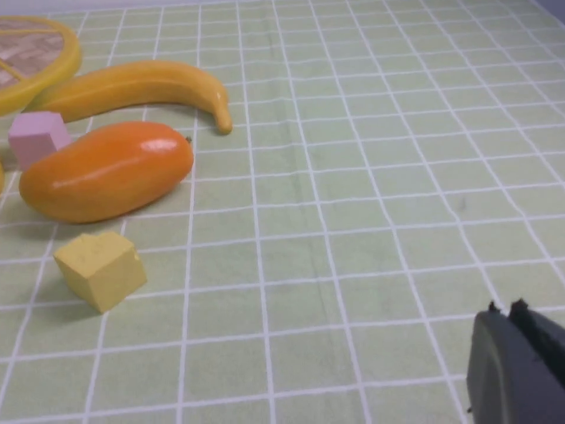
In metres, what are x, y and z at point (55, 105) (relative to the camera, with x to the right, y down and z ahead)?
(-0.208, -0.098, 0.499)

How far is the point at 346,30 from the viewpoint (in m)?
0.650

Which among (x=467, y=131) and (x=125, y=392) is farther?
(x=467, y=131)

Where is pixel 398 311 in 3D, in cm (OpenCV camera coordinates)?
(7.2, 6.2, 32.6)

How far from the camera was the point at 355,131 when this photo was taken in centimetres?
48.4

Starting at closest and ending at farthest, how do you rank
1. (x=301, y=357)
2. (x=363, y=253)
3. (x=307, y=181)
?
(x=301, y=357) → (x=363, y=253) → (x=307, y=181)

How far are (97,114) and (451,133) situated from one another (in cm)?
33.1

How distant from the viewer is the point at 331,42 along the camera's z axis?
0.627 metres

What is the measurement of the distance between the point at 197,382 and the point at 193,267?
3.50 inches

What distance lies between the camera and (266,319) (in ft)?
1.067

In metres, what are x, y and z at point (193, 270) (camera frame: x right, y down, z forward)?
(-0.060, 0.039, 0.360)

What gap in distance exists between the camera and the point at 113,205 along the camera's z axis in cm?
38.6

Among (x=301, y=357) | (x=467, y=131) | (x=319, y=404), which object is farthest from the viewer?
(x=467, y=131)

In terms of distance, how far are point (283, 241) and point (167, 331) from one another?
0.337 feet

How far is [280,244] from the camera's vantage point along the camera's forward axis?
375 millimetres

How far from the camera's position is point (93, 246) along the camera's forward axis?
329 millimetres

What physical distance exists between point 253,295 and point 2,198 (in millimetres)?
230

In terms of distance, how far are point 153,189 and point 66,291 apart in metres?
0.095

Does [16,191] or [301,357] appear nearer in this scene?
[301,357]

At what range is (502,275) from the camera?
1.134ft

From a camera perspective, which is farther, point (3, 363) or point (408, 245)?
point (408, 245)

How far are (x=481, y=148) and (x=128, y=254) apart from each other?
1.001 feet

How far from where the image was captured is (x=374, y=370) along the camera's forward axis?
296 mm
